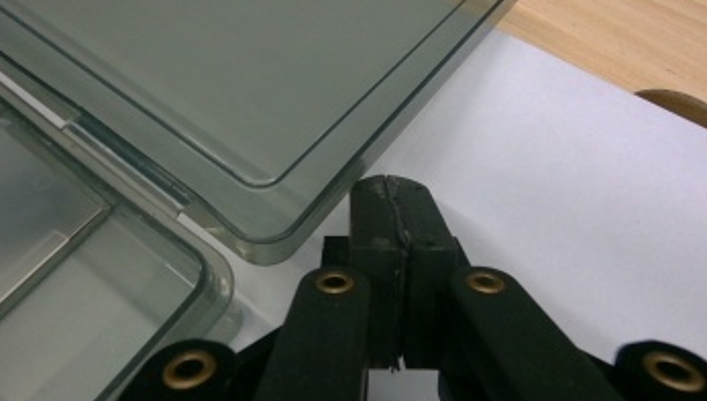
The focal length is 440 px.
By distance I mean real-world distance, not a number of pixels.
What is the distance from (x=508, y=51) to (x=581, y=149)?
0.040 m

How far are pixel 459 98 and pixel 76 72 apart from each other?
4.55 inches

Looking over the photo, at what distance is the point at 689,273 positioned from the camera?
11.4cm

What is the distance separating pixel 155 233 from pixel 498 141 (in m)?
0.097

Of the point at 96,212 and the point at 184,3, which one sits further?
the point at 184,3

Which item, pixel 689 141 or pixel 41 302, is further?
pixel 689 141

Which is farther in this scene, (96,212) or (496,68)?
(496,68)

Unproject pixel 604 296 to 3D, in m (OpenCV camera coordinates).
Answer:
(0.062, 0.024, 0.111)

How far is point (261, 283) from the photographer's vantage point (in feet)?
0.358

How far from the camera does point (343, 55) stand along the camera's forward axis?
13.7 centimetres

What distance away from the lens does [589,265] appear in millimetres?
114

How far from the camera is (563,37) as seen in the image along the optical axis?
0.585 feet

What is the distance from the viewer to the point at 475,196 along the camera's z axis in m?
0.121

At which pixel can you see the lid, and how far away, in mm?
(223, 55), 135 mm

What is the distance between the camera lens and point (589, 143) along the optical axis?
0.423ft

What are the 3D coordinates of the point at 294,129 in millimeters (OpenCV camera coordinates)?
(-17, -20, 124)

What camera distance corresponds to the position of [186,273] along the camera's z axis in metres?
0.109

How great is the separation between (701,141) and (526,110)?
5.1cm
